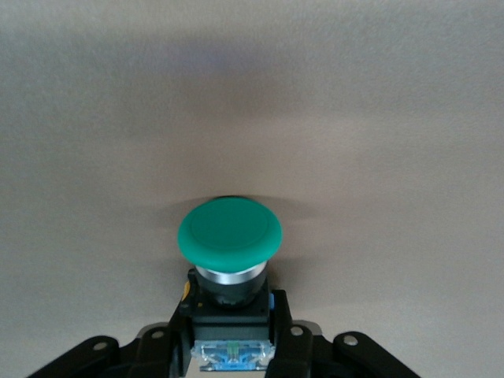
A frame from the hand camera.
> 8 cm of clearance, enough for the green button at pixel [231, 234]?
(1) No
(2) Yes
2
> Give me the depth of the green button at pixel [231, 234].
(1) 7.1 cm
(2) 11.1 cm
2
